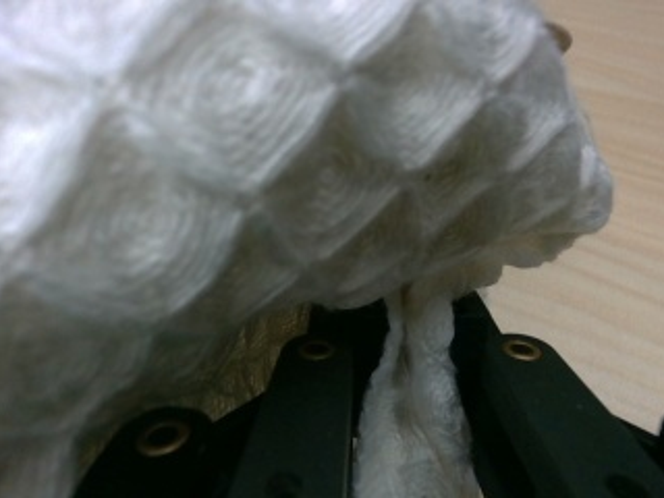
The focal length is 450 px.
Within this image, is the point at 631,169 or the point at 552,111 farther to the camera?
the point at 631,169

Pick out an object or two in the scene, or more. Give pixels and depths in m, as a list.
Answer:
- white waffle-weave cloth (225, 156): 0.049 m

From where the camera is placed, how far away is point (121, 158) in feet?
0.155

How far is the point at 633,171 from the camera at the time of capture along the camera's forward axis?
202 millimetres

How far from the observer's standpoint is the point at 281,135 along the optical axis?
0.163ft

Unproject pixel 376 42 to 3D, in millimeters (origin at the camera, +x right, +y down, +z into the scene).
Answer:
(5, -23, 50)

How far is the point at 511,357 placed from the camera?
6.8 cm

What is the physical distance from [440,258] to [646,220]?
0.164 metres

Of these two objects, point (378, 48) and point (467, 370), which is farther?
point (467, 370)

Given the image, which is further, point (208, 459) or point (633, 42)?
point (633, 42)

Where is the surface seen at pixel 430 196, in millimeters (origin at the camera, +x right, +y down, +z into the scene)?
(13, -7, 60)

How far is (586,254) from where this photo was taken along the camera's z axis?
7.13 inches

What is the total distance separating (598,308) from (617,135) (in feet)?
0.333

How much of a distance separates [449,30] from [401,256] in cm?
3.1

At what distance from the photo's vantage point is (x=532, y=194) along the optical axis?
0.065m

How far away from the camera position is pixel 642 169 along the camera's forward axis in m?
0.202

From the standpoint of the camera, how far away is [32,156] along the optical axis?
46mm

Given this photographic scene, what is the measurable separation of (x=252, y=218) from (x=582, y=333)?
154mm
